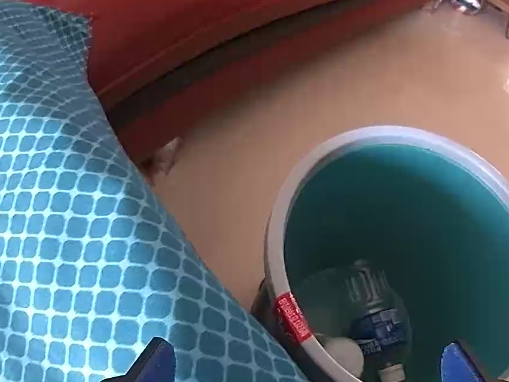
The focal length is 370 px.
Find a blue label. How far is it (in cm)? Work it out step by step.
Position in the image: (377, 332)
Edge pixels: (370, 314), (384, 351)
Span in pixels = √((384 − 370)² + (351 − 314)²) = 40 px
True span ≈ 4.6 cm
Distance from the camera = focal length × true span ÷ span in pixels = 370 × 4.6 ÷ 40 = 42.5 cm
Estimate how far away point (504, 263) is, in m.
0.307
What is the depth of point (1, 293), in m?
0.128
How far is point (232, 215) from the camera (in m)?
0.719
